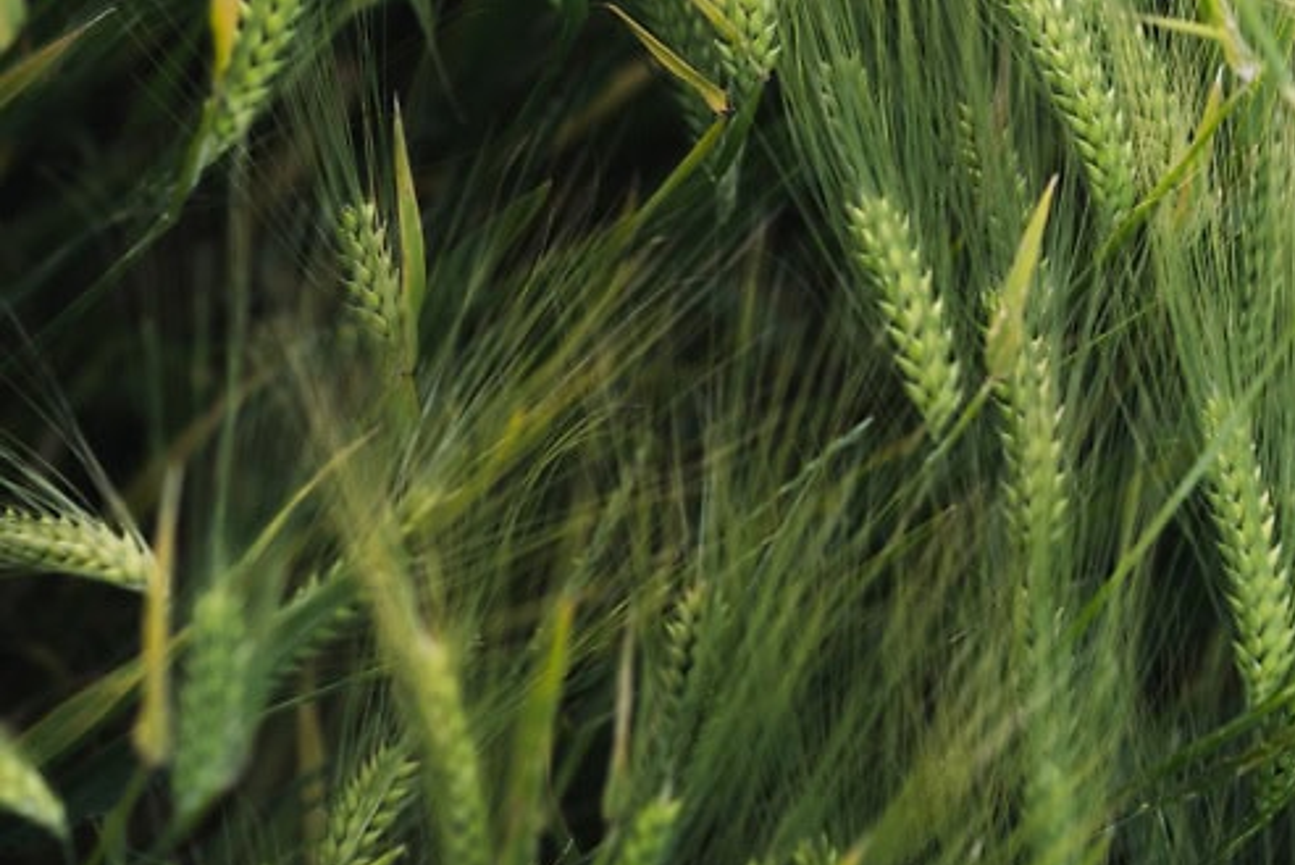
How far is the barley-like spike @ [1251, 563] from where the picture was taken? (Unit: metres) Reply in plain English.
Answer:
The barley-like spike @ [1251, 563] lies at roughly 0.705 metres from the camera.
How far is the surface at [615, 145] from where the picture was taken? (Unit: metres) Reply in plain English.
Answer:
The surface at [615, 145] lies at roughly 0.817 metres from the camera.
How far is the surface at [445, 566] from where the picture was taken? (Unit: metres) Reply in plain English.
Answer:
The surface at [445, 566] lies at roughly 0.688 metres from the camera.
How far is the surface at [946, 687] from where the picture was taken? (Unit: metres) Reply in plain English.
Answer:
The surface at [946, 687] lies at roughly 0.707 metres from the camera.
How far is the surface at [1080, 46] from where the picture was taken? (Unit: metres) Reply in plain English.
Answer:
The surface at [1080, 46] lies at roughly 0.718 metres from the camera.
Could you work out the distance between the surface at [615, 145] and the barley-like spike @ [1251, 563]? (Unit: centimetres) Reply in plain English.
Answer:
distance from the surface at [615, 145] to the barley-like spike @ [1251, 563] is roughly 20.4 centimetres
